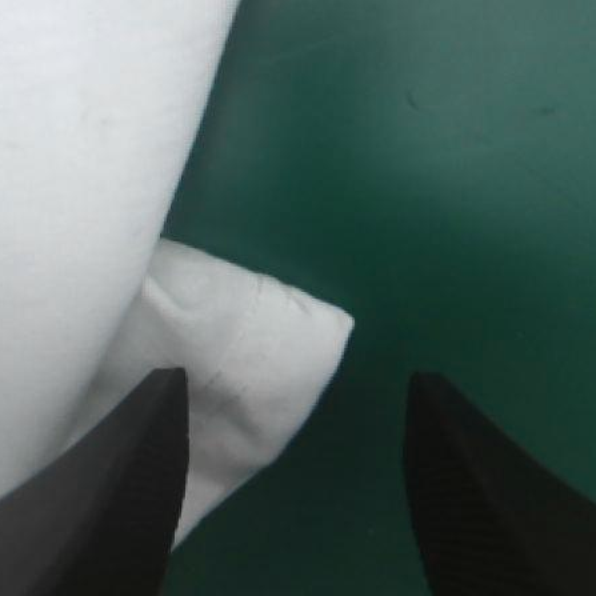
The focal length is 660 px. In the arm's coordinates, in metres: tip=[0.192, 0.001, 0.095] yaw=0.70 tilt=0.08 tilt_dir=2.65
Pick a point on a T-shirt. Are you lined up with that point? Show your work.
T-shirt: pixel (251, 336)
Spot straight below the gripper: (297, 397)
Gap right in the picture: about -0.009 m
Gap up in the picture: about 0.013 m
Picture right, in the arm's axes = (cos(yaw), sin(yaw)) = (cos(0.70), sin(0.70)) = (0.765, 0.644)
Picture up, in the arm's axes = (-sin(yaw), cos(yaw)) = (-0.644, 0.765)
Move = gap right * picture right + gap up * picture up = -0.009 * (0.765, 0.644) + 0.013 * (-0.644, 0.765) = (-0.015, 0.004) m
Target = tip + move = (0.192, 0.001) + (-0.015, 0.004) = (0.177, 0.005) m
Length of the move = sqrt((-0.015)^2 + 0.004^2) = 0.016 m
Lined up (within 0.02 m)? 0.016 < 0.02, so yes
